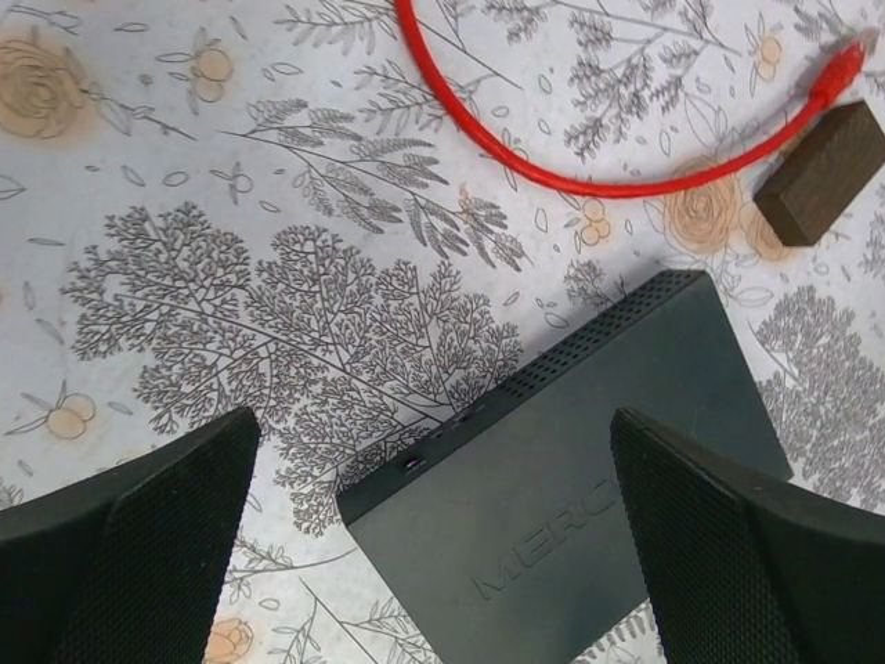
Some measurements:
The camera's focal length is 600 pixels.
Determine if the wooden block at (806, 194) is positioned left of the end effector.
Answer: nope
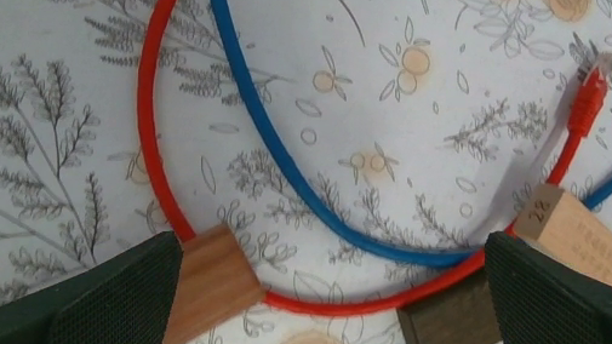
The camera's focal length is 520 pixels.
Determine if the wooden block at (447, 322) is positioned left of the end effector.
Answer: nope
